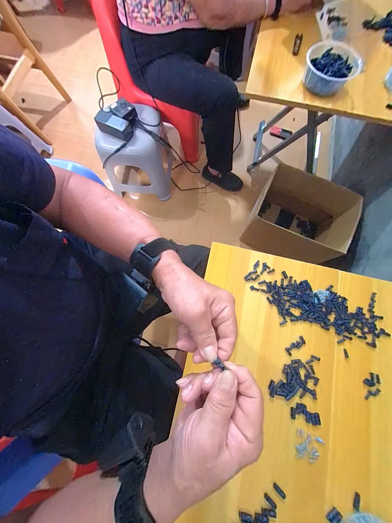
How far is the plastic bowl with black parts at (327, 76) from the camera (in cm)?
54.1
